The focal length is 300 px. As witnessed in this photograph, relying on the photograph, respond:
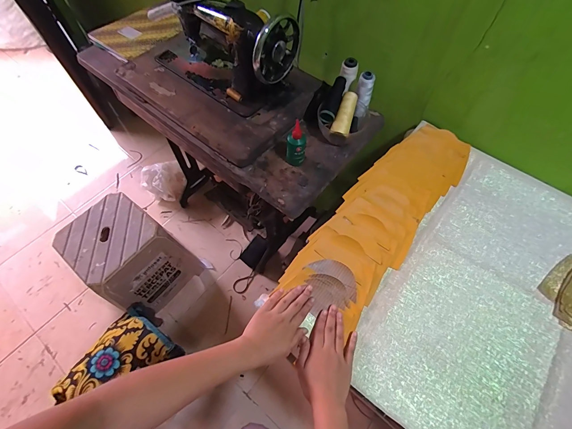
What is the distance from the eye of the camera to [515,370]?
486 millimetres

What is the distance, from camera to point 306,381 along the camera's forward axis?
45.4cm

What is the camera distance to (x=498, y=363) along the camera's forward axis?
492 mm

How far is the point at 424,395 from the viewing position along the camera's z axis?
473 mm

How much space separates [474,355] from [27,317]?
1677 millimetres

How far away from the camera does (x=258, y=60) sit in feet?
1.990

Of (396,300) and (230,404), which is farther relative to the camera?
(230,404)

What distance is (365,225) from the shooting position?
602mm

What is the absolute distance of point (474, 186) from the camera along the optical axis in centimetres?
67.0

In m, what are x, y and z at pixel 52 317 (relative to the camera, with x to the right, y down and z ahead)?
(-1.006, 0.446, 1.276)

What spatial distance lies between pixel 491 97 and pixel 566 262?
360 mm

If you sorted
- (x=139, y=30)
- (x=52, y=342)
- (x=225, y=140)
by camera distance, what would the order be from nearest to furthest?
(x=225, y=140) → (x=139, y=30) → (x=52, y=342)

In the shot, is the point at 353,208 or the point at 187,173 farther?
the point at 187,173

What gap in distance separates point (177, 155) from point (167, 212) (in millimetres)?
320

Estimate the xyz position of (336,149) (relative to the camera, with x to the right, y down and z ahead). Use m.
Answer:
(0.124, -0.158, 0.723)

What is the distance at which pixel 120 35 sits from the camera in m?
0.940

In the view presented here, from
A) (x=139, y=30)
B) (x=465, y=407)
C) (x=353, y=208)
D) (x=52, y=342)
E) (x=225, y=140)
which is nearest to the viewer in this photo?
(x=465, y=407)

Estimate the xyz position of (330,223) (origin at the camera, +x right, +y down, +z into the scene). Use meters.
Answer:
(0.092, 0.019, 0.604)

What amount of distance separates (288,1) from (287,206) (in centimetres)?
56.2

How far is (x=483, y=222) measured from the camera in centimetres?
62.7

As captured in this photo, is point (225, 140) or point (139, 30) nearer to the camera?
point (225, 140)

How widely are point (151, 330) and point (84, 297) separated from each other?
64.9cm

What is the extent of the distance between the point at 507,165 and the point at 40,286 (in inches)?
71.79
